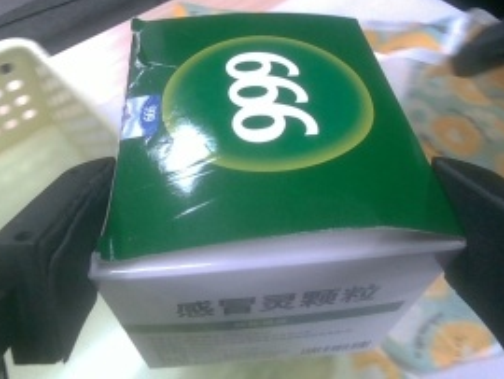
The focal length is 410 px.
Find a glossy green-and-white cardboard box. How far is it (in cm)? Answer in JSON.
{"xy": [267, 174], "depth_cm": 7.6}
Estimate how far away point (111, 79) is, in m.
0.40
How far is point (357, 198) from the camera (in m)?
0.07
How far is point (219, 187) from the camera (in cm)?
7.5
